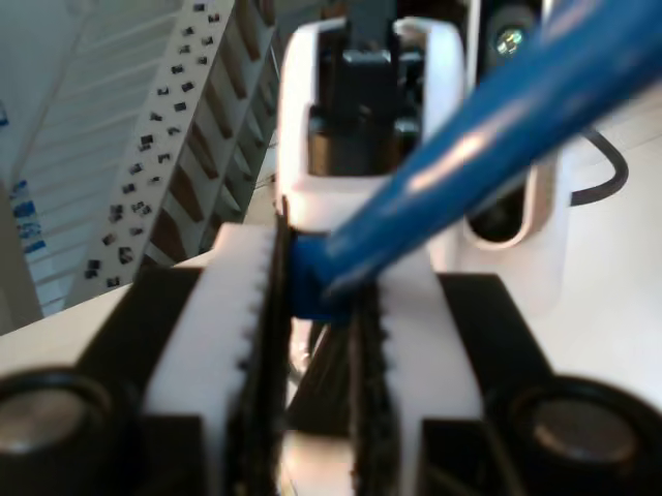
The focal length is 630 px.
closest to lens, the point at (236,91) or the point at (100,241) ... point at (100,241)
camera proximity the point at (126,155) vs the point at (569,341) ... point at (569,341)
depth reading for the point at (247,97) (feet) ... 12.8
